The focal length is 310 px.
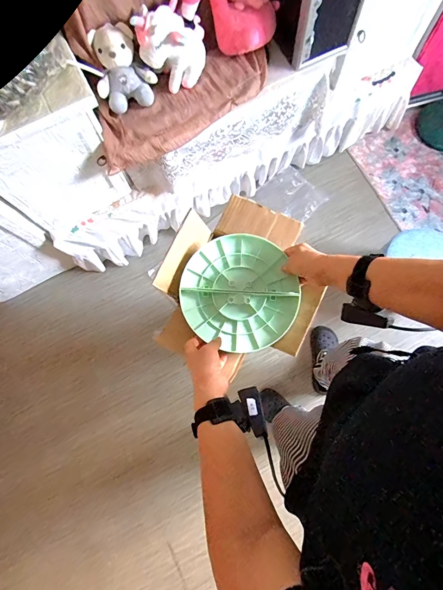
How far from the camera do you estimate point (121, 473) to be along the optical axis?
135.7 centimetres

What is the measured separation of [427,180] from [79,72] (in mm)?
1536

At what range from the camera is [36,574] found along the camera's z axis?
1.231 m

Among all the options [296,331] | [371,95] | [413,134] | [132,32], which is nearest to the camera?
[296,331]

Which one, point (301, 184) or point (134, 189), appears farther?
point (301, 184)

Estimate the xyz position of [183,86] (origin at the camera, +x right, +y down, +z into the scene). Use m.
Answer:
(-0.113, -0.625, 0.934)

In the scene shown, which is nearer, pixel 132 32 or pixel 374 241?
pixel 132 32

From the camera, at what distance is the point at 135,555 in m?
1.242

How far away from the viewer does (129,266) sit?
4.752ft

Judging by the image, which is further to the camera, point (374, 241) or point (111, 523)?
point (374, 241)

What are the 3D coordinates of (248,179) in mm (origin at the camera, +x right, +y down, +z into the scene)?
(116, -505, 1363)

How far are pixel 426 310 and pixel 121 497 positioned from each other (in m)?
1.415

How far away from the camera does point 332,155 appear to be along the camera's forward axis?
151.7 centimetres

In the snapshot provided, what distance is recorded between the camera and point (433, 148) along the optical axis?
1.577m

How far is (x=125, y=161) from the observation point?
94.0 cm

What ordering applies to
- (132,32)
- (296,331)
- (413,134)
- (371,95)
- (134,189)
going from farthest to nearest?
1. (413,134)
2. (371,95)
3. (134,189)
4. (132,32)
5. (296,331)

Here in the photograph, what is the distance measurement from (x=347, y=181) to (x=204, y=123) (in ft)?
2.780

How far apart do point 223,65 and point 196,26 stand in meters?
0.120

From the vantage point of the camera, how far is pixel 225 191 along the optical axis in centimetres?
135.8

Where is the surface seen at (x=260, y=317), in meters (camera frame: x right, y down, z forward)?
(0.075, 0.043, 0.603)

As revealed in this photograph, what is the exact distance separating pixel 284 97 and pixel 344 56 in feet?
0.825

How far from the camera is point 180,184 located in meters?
1.122

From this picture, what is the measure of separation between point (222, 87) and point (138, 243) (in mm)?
718
